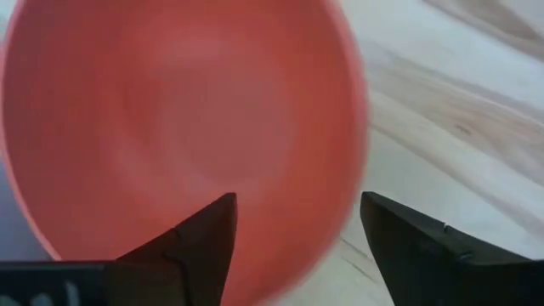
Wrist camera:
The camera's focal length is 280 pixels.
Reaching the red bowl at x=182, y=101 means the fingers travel 6cm left, 3cm up and 6cm forward.
